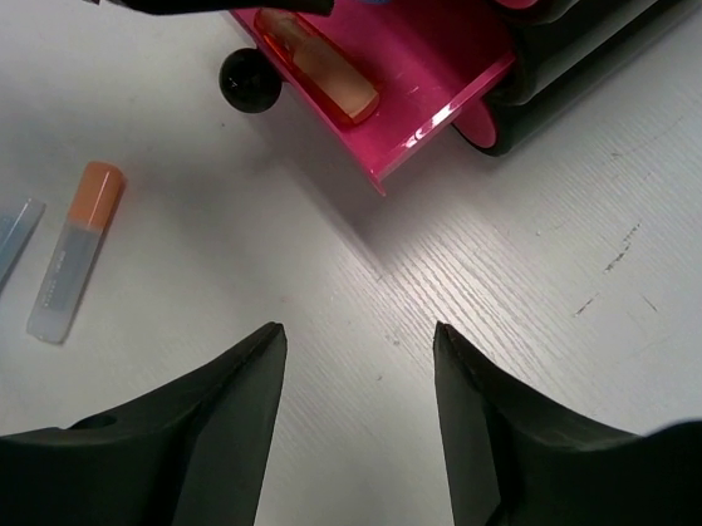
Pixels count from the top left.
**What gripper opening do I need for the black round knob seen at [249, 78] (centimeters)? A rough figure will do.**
3cm.

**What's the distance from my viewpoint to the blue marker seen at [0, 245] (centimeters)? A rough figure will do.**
31cm.

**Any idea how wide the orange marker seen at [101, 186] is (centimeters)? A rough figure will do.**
2cm.

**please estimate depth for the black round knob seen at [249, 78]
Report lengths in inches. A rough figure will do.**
9in.

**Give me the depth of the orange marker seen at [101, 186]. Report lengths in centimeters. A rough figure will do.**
31cm.

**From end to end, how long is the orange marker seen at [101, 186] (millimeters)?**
118mm.

